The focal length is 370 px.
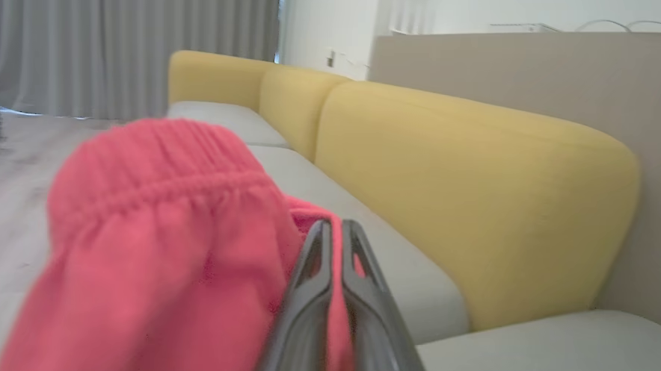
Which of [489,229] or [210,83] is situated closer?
[489,229]

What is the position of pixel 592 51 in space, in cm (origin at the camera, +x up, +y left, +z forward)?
(30.9, -60.4, 81.6)

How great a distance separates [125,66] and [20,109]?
0.767 meters

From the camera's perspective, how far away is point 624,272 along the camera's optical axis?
73.6 cm

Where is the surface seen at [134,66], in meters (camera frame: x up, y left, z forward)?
(0.898, 1.466, 2.698)

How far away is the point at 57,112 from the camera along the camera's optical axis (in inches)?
102.02

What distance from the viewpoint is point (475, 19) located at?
1.483 meters

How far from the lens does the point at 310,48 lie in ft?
7.845

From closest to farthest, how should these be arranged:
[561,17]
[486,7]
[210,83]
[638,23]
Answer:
[638,23] → [561,17] → [486,7] → [210,83]

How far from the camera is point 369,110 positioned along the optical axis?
114.9 centimetres

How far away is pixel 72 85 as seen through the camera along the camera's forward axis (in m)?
2.568

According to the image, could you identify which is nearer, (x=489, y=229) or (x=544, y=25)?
(x=489, y=229)

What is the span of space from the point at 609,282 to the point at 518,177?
0.343m

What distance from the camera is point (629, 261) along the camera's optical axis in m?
0.730

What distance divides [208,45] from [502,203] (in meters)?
2.757

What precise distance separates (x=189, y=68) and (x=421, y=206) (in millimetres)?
1857

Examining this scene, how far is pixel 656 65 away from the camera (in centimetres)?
69.5
